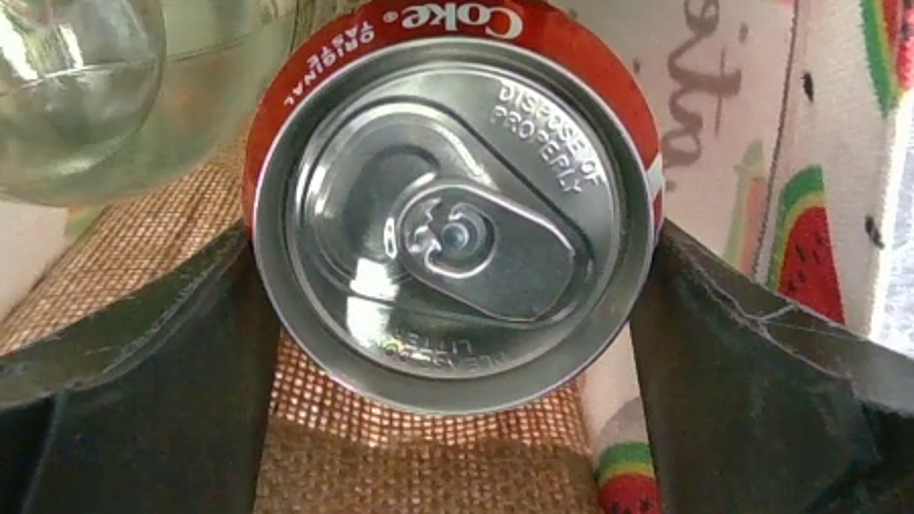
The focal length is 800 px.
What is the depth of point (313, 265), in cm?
12.1
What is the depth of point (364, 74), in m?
0.112
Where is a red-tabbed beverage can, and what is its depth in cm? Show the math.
Pixel: (451, 189)
Edge pixels: (244, 199), (661, 199)
Size in the image = 661 - 244 = 417 px
True size ≈ 6.2 cm
Distance from the camera = focal length * true size / size in the image = 800 * 6.2 / 417 = 11.9 cm
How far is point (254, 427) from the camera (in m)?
0.122
